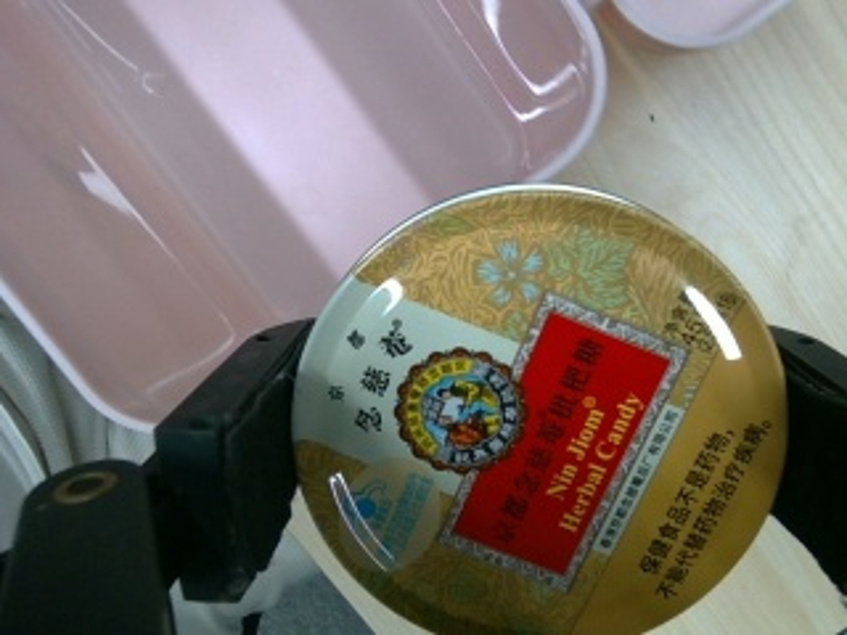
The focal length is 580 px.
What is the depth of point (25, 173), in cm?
26.3
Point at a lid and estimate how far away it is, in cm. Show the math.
Position in the image: (541, 390)
Edges: (295, 408), (784, 408)
Apparent size = 784 − 295 = 489 px
Real size ≈ 6.2 cm
Distance from the camera = focal length × real size ÷ apparent size = 580 × 6.2 ÷ 489 = 7.4 cm
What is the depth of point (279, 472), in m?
0.07
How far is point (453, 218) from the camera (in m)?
0.07
